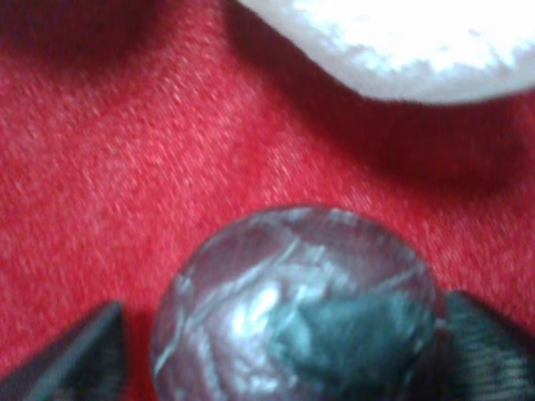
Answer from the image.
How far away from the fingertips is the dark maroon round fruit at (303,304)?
34 mm
